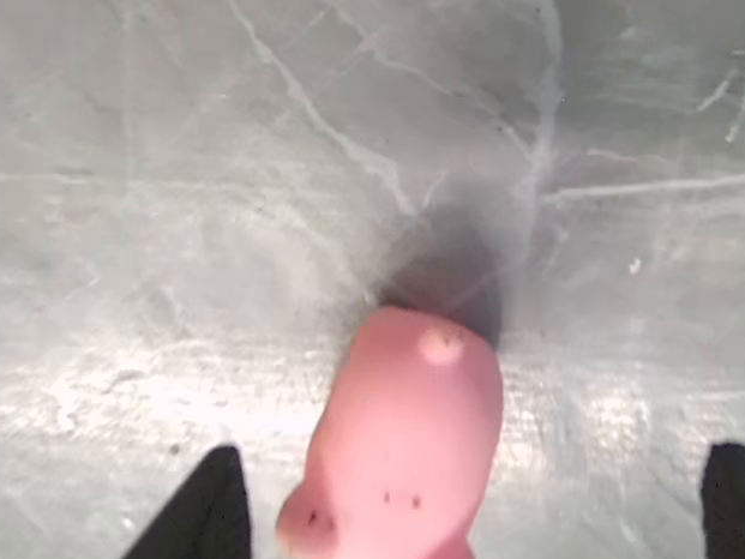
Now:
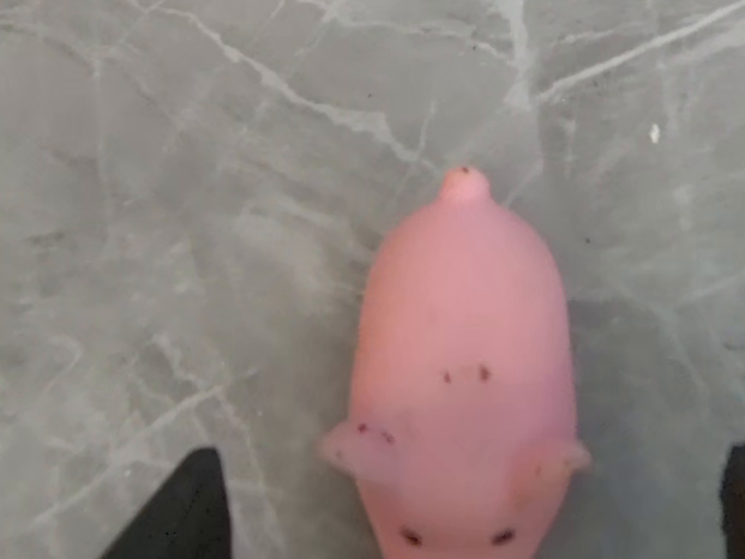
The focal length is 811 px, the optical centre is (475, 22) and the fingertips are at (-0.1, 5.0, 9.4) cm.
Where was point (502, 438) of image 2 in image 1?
[419, 545]
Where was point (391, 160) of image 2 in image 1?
[393, 208]
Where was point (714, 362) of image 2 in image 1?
[607, 453]
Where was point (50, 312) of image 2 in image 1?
[74, 236]
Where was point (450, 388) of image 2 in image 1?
[388, 505]
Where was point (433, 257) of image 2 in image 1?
[398, 406]
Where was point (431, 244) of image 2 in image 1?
[399, 393]
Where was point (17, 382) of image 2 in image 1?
[45, 281]
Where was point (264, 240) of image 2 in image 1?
[265, 239]
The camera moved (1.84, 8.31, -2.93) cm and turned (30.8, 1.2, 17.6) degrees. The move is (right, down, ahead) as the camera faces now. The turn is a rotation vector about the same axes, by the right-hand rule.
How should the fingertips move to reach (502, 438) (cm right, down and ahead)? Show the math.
Same point in image 1: (419, 545)
Lens distortion: small
With the camera's turn undone = (419, 545) rotated by (-30.8, -1.2, -17.6) degrees = (756, 1631)
Disparity in y = 1631 − 438 = 1193 px
Pixels from centre = 1631 − 22 = 1609 px
Depth = (focal length × move down − pixels from centre × move ahead) ÷ disparity = (811 × 8.31 − 1609 × (-2.93)) ÷ 1193 = (6739.41 − (-4714.37)) ÷ 1193 = 11453.78 ÷ 1193 = 9.6 cm
Right of the camera ≈ 0.3 cm
Down from the camera ≈ 4.6 cm
From the fingertips = (right, down, depth) − fingertips = (0.3, 4.6, 9.6) − (-0.1, 5.0, 9.4) = (0.4, -0.4, 0.2) cm
Is that point where the fingertips would close? yes
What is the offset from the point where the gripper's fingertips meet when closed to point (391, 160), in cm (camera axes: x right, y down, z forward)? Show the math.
Same point in image 1: (393, 208)
Lens distortion: small
With the camera's turn undone = (393, 208) rotated by (-30.8, -1.2, -17.6) degrees = (509, 819)
Disparity in y = 819 − 160 = 659 px
Pixels from centre = 819 − 22 = 797 px
Depth = (focal length × move down − pixels from centre × move ahead) ÷ disparity = (811 × 8.31 − 797 × (-2.93)) ÷ 659 = (6739.41 − (-2335.21)) ÷ 659 = 9074.62 ÷ 659 = 13.8 cm
Right of the camera ≈ -1.4 cm
Down from the camera ≈ 2.2 cm
From the fingertips = (right, down, depth) − fingertips = (-1.4, 2.2, 13.8) − (-0.1, 5.0, 9.4) = (-1.3, -2.8, 4.4) cm
Is that point where the fingertips would close? no
